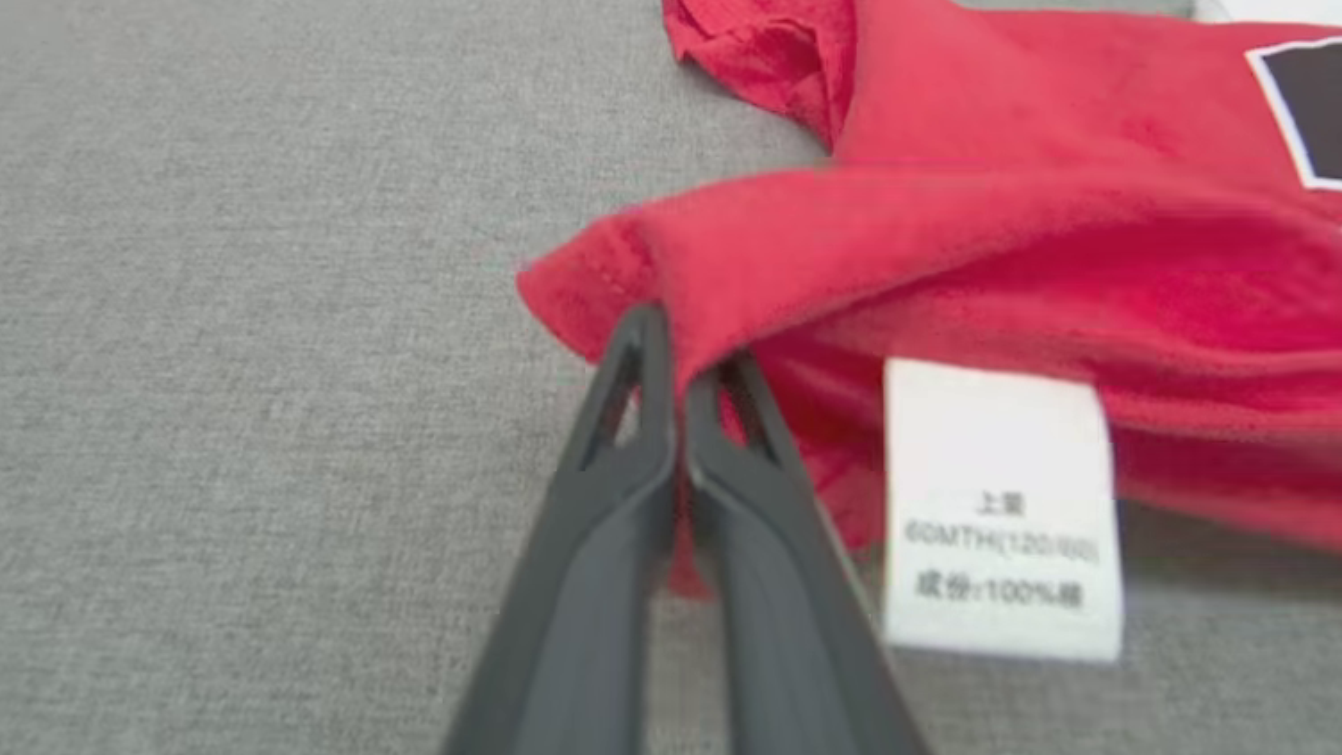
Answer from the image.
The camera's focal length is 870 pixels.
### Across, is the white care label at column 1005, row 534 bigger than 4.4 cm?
nope

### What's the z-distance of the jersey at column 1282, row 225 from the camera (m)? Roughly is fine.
That's 0.11 m.

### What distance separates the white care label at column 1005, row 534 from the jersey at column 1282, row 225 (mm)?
Close to 57 mm.

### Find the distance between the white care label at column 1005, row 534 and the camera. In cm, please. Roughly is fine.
Roughly 9 cm.

